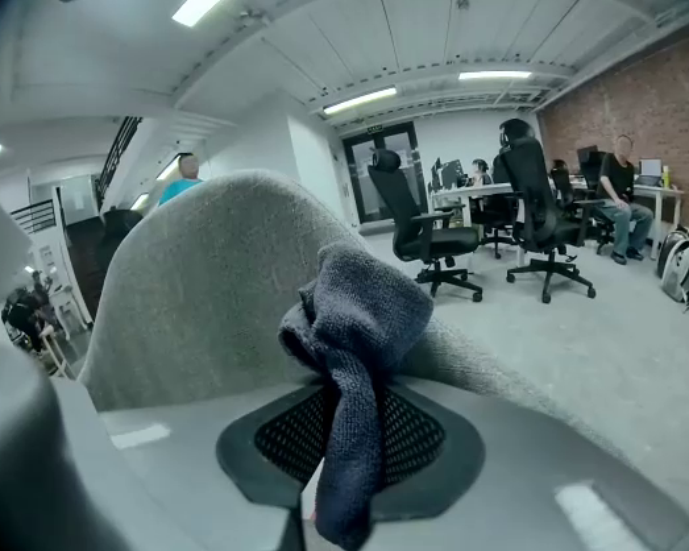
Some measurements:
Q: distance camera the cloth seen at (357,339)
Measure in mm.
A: Somewhere near 86 millimeters.
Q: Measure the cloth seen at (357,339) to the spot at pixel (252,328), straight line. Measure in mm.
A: Around 107 millimeters, point to point.
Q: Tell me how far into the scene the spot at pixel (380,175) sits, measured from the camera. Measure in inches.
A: 46.5 inches or so.
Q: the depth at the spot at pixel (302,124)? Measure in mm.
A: Close to 2717 millimeters.
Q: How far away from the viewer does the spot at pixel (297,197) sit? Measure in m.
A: It's roughly 0.127 meters from the lens.
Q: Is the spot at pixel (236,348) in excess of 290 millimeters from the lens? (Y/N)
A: N.
